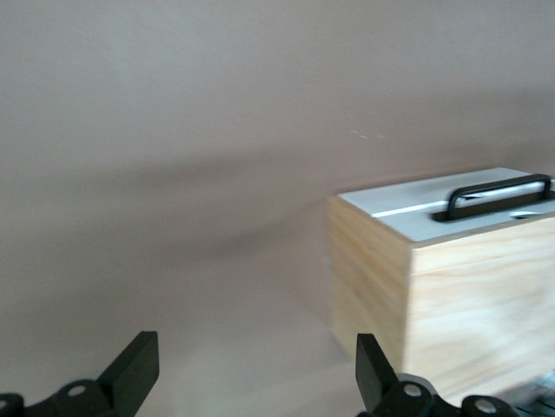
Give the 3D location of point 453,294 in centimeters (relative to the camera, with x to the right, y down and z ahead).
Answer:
(19.2, 9.1, 37.0)

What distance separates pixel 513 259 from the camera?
14.93 inches

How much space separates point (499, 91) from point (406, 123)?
18.3 cm

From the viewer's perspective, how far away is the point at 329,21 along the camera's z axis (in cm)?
43.8

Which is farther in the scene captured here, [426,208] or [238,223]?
[238,223]

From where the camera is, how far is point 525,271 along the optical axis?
0.393 meters

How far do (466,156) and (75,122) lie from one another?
59.4 cm

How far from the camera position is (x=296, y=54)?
0.439 metres

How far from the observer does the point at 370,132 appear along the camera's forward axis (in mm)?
509

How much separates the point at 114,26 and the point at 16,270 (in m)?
0.320

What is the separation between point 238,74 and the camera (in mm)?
426

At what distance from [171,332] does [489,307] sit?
437mm

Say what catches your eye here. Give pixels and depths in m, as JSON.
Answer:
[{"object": "handle", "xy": [498, 184], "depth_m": 0.400}]

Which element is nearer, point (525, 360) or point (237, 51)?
point (237, 51)

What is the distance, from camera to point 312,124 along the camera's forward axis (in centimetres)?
47.7

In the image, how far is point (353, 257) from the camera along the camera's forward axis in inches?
18.59

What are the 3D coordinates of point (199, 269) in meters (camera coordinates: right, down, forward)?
(-0.120, 0.084, 0.495)

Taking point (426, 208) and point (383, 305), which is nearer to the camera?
point (383, 305)
